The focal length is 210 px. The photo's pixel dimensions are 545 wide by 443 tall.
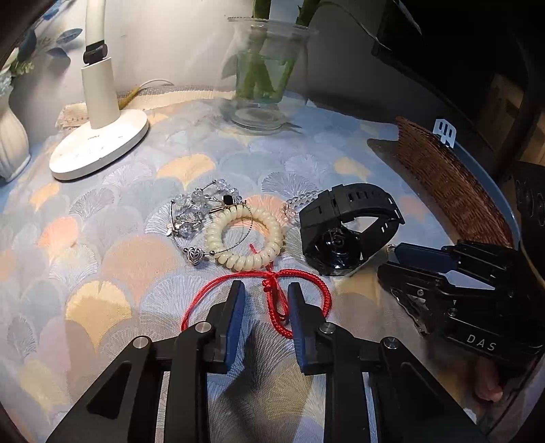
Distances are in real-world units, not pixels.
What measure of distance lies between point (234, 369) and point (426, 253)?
167 mm

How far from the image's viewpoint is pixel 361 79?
1.086ft

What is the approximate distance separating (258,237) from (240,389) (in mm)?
106

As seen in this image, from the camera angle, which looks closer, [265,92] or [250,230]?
[250,230]

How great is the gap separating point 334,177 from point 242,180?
104 mm

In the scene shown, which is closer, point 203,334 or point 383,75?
point 203,334

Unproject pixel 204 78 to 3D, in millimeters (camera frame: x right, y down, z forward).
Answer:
(-111, -269, 281)

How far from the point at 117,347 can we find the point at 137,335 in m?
0.018

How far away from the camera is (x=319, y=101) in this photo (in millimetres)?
342

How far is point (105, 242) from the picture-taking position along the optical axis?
129 millimetres

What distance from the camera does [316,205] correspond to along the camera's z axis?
127mm

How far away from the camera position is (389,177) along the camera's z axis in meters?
0.254

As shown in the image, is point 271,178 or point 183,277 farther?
point 271,178

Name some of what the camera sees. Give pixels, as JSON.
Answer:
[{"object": "red cord bracelet", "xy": [327, 296]}, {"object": "cream bead bracelet", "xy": [245, 239]}, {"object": "black watch", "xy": [343, 228]}]

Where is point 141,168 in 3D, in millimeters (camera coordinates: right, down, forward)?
(-132, -66, 182)

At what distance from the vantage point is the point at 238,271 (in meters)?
0.138

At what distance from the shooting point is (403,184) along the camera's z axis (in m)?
0.253

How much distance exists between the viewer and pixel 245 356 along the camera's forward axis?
105 millimetres
